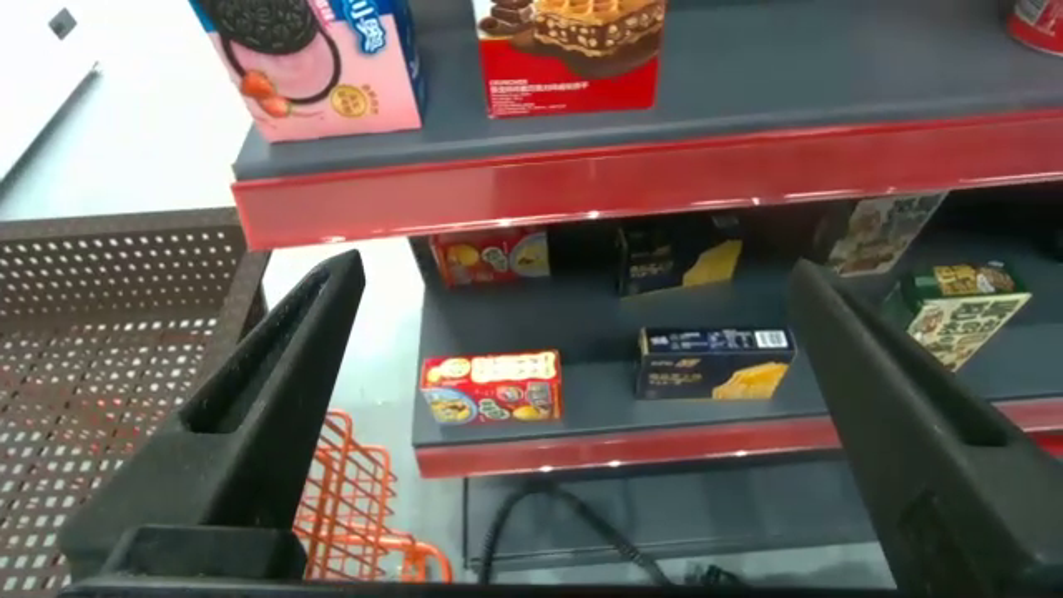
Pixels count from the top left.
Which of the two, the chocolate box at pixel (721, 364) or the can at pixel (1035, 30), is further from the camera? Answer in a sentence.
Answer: Comparing the chocolate box at pixel (721, 364) with the can at pixel (1035, 30), the object at greater depth is the chocolate box.
